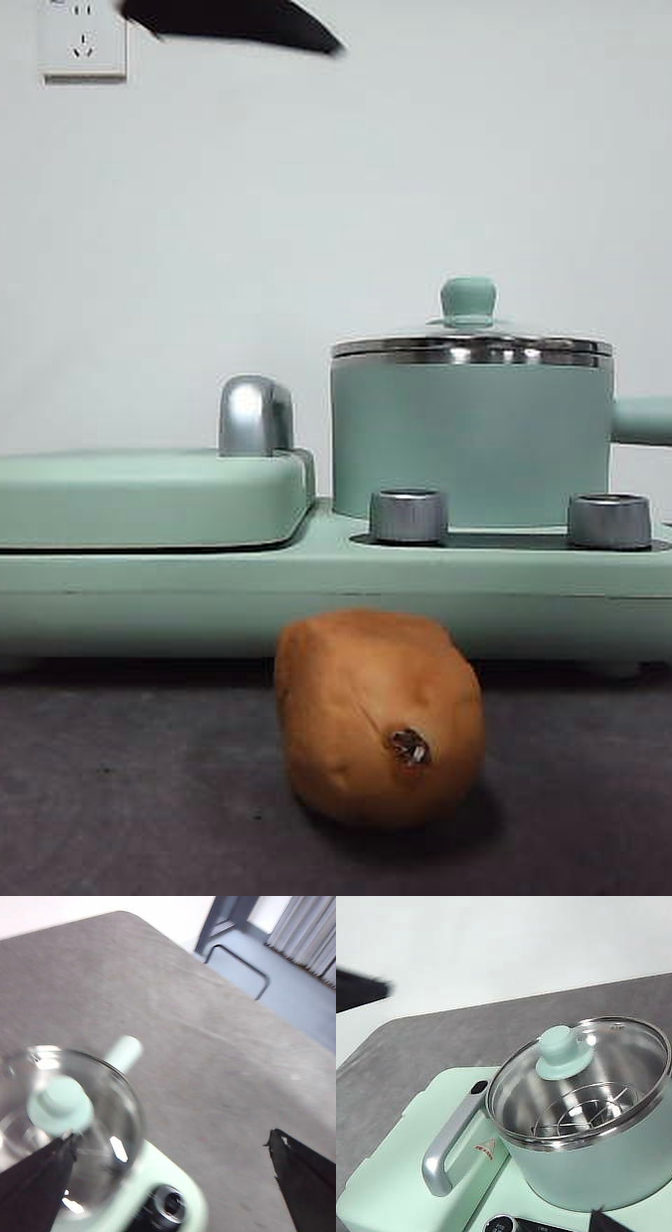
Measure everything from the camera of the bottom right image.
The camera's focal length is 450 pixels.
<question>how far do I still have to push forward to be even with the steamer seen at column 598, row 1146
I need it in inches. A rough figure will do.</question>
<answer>8 inches</answer>
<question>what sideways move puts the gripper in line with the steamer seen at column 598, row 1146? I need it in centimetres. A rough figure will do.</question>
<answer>11 centimetres right</answer>
